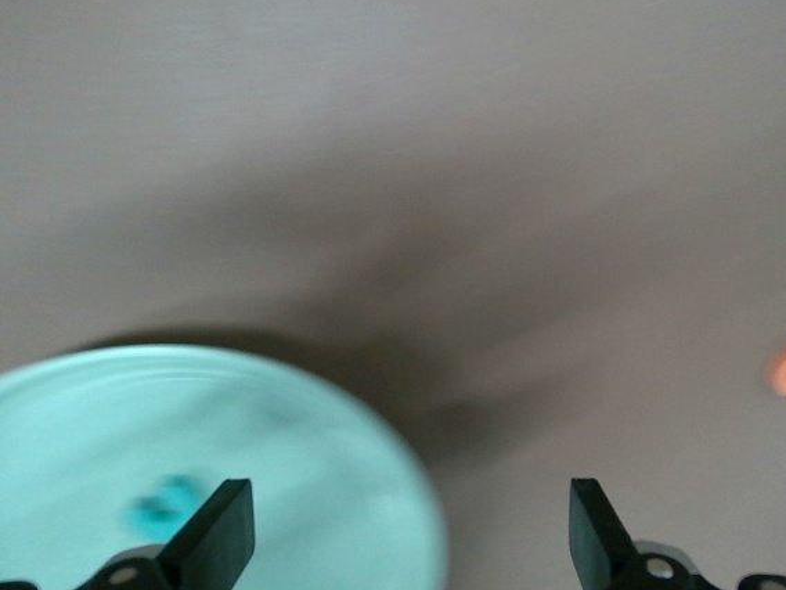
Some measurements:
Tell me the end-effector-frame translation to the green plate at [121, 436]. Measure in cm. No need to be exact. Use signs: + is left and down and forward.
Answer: 11, -1, 3
